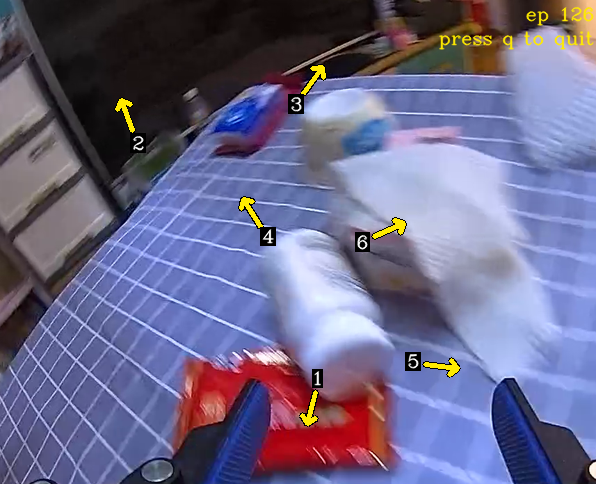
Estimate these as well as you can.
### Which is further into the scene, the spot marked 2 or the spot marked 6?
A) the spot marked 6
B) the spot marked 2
B

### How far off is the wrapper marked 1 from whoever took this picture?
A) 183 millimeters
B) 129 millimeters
A

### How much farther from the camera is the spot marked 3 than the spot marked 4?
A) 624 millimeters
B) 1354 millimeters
B

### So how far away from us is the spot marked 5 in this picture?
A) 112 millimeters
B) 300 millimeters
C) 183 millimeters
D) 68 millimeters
C

